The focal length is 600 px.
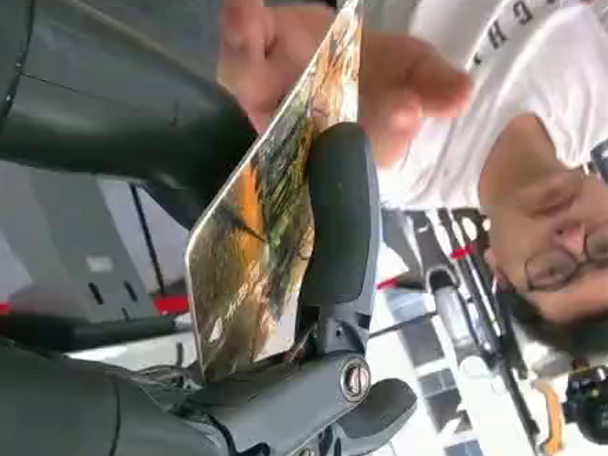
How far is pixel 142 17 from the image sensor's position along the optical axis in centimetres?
194.3

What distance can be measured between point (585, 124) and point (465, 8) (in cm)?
24.3

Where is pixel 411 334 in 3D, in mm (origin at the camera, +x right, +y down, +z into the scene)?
(1076, 1071, 5980)

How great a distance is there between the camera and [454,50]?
83.5 cm

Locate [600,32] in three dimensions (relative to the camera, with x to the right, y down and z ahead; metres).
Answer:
(0.423, -0.279, 0.867)

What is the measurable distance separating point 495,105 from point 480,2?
14.5cm

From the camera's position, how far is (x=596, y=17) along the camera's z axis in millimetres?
874

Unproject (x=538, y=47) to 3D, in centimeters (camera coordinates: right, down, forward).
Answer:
(32.6, -25.1, 84.4)

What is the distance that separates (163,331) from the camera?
1.176 meters

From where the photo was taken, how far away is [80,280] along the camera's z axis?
109.1 centimetres

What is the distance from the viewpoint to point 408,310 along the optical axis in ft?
19.737

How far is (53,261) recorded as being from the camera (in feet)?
3.582

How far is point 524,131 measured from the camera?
0.830 m

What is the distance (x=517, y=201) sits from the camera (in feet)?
2.657
